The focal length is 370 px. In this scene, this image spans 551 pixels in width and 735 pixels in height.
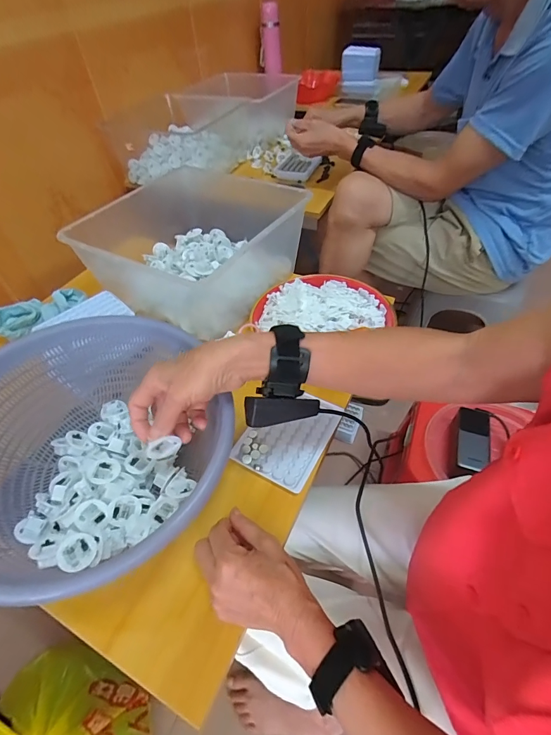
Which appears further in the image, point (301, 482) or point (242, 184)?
point (242, 184)

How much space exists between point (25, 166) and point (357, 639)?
1.021 meters

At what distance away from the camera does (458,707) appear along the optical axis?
1.060 feet

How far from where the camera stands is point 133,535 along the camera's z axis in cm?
36.0

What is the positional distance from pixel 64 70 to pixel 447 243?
89.5cm

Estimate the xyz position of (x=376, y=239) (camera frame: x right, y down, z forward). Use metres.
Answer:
(0.250, -0.317, 0.905)

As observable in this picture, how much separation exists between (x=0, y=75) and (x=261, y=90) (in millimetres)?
765

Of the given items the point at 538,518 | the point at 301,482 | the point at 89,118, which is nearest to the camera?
the point at 538,518

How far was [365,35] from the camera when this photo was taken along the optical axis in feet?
5.563

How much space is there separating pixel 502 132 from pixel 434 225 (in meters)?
0.227

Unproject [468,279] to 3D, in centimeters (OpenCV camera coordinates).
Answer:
(47.6, -21.6, 89.8)

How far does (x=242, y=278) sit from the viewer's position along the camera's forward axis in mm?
617

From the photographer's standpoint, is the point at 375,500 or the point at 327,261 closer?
the point at 375,500

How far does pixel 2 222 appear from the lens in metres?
0.786

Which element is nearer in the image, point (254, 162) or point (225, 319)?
point (225, 319)

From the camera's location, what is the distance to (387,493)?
49.0 centimetres

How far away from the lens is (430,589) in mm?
348

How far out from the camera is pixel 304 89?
4.023 feet

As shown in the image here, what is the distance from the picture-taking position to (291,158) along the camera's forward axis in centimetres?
100.2

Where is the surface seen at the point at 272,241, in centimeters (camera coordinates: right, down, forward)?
(-0.5, -22.9, 66.6)

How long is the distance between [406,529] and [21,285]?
93.7 cm

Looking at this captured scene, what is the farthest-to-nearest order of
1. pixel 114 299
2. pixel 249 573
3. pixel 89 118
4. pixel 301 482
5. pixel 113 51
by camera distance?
1. pixel 113 51
2. pixel 89 118
3. pixel 114 299
4. pixel 301 482
5. pixel 249 573

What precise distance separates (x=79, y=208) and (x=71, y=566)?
87.1 cm
